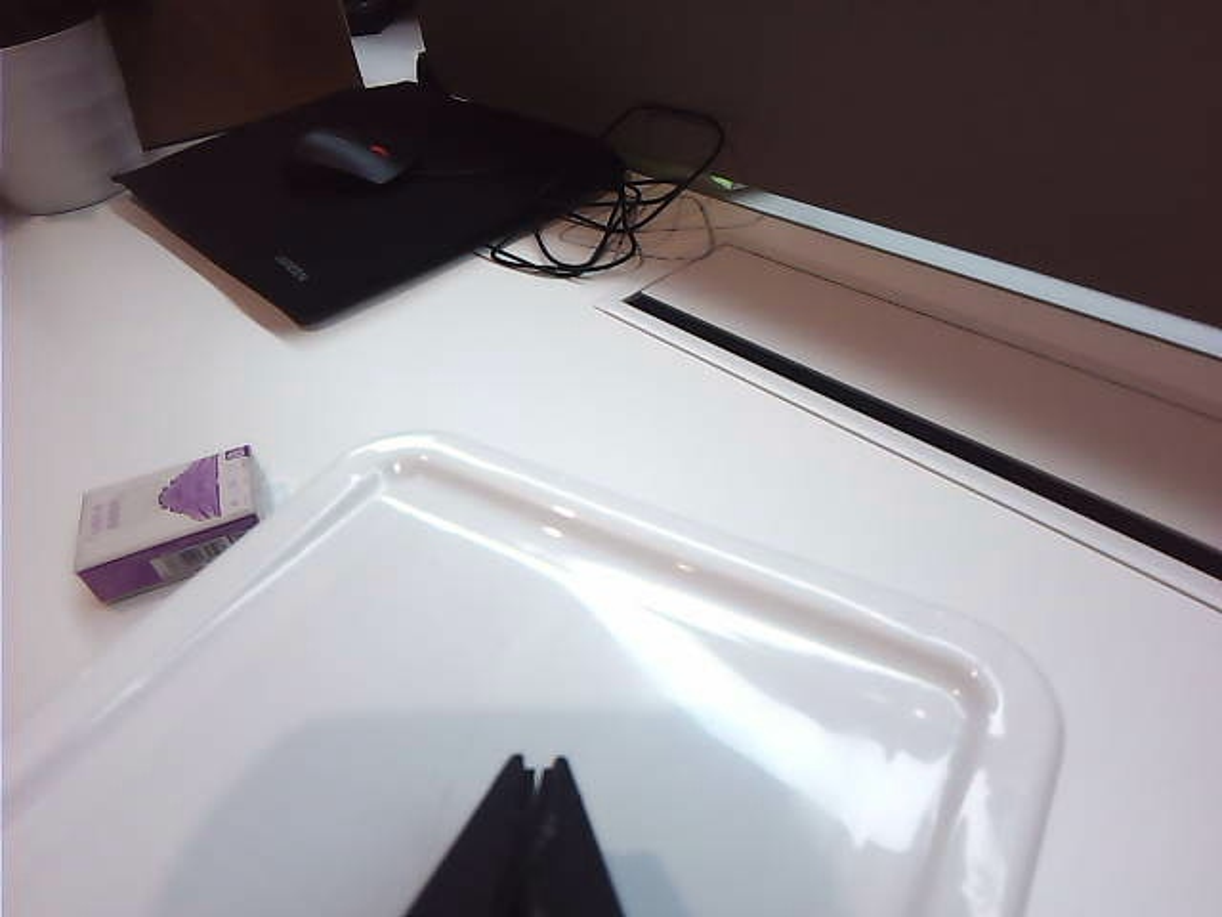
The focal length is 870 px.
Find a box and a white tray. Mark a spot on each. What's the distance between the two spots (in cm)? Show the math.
Box: pixel (155, 526), depth ≈ 36.8 cm
White tray: pixel (791, 740), depth ≈ 28.9 cm
Gap in the image plane ≈ 26.1 cm
Depth gap = 36.8 - 28.9 = 7.9 cm
Distance = sqrt(gap in the image plane^2 + depth gap^2) = sqrt(26.1^2 + 7.9^2) = 27.3 cm
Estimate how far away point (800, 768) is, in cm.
28.1
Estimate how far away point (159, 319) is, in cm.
57.0
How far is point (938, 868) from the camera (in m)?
0.253
